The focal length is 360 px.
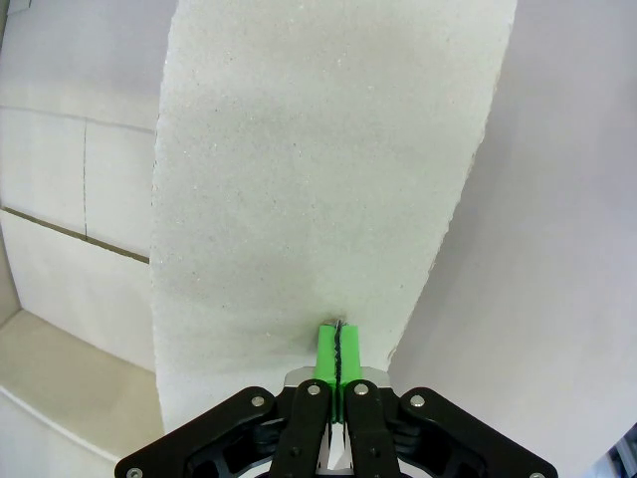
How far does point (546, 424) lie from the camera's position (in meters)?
0.272

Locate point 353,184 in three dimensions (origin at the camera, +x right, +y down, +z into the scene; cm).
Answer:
(1.1, -2.0, 11.0)

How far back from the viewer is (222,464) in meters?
0.085

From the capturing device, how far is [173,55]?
0.085 m

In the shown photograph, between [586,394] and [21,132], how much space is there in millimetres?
548

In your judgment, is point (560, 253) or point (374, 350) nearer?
point (374, 350)

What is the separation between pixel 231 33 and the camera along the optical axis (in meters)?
0.084

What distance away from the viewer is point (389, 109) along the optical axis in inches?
3.91

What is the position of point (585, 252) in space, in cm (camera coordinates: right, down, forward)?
(18.1, 0.3, 19.8)

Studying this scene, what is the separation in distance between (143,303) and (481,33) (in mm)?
275

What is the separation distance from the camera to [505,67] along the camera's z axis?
16.2 centimetres

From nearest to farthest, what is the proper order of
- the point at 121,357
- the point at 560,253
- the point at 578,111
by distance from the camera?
the point at 578,111, the point at 560,253, the point at 121,357

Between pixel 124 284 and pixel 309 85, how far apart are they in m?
0.230

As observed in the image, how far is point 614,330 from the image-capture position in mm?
220

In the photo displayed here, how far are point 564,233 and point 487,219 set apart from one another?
0.194 ft

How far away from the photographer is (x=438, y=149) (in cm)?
10.6

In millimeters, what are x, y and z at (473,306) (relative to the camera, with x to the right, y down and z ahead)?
(103, 39, 226)

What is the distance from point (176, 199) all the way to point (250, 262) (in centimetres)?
3.2

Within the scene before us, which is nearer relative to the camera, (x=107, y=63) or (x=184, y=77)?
(x=184, y=77)

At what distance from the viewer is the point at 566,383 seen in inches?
9.75

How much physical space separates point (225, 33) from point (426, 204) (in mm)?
82

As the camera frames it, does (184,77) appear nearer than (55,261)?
Yes

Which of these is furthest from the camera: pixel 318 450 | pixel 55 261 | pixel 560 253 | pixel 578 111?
pixel 55 261
